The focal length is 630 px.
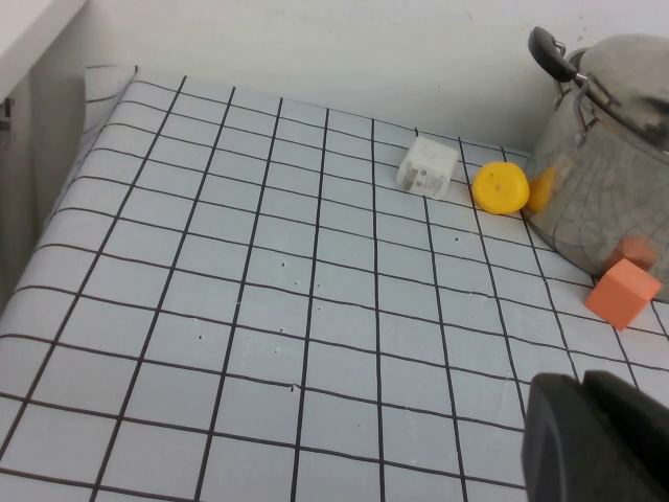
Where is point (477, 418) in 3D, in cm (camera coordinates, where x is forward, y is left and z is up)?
(38.3, -8.9, -9.6)

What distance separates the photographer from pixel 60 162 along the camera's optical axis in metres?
0.682

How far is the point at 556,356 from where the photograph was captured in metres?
0.445

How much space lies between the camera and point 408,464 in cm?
34.6

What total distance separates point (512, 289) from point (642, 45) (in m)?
0.231

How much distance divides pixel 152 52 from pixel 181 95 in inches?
2.70

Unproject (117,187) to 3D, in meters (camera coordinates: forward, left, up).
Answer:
(0.461, 0.155, 0.053)

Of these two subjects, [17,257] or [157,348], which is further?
[17,257]

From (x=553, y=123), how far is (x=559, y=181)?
5.0cm

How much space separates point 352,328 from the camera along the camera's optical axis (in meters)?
0.413

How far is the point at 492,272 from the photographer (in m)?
0.500

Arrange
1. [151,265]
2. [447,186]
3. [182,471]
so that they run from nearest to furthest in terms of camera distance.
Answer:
1. [182,471]
2. [151,265]
3. [447,186]

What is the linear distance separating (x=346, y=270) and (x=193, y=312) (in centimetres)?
11.9

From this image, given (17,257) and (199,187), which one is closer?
(199,187)

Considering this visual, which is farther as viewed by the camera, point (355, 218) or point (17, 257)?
point (17, 257)

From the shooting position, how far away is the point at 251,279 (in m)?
0.423

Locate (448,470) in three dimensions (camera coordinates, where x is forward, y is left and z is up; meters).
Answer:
(0.351, -0.065, -0.116)

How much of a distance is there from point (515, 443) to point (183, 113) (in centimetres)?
38.6

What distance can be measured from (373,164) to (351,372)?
251 mm

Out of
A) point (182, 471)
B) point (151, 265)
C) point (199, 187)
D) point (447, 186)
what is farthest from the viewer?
point (447, 186)

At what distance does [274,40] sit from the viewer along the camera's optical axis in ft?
2.008

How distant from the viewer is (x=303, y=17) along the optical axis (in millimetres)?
600

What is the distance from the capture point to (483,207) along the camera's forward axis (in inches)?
22.38
